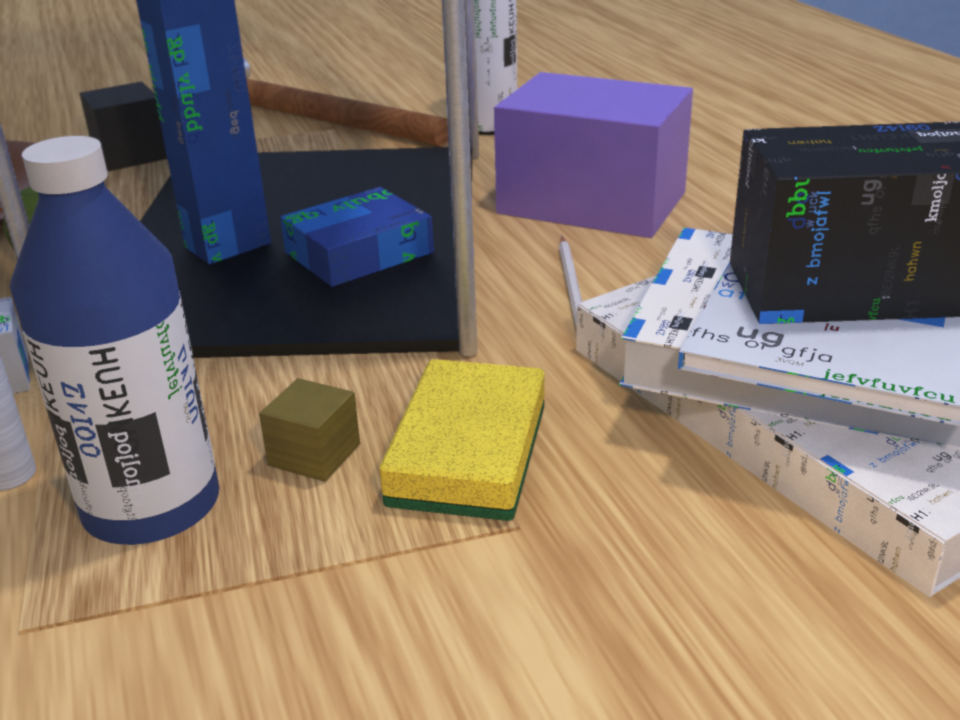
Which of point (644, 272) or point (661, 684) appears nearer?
point (661, 684)

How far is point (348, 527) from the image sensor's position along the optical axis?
0.493 m

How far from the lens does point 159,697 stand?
1.358 ft

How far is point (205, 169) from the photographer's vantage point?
684 mm

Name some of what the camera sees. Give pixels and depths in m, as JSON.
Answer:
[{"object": "block", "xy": [310, 429], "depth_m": 0.506}, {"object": "sponge", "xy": [465, 440], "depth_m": 0.507}]

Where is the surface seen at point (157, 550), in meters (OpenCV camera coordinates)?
(-0.149, 0.088, 0.484)

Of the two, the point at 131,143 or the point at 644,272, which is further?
the point at 131,143

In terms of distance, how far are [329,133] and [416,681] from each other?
25.24 inches

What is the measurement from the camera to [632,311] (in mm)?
599

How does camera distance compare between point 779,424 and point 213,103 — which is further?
point 213,103

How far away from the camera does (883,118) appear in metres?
0.947

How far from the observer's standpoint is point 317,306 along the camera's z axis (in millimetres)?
660

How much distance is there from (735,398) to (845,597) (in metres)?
0.110

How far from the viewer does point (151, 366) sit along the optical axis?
448mm

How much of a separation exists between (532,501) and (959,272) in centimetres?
22.8

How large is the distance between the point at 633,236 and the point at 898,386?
0.323 meters

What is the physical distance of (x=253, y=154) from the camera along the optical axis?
2.304 ft

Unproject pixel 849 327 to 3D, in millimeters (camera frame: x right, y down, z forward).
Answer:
(176, -16, 501)
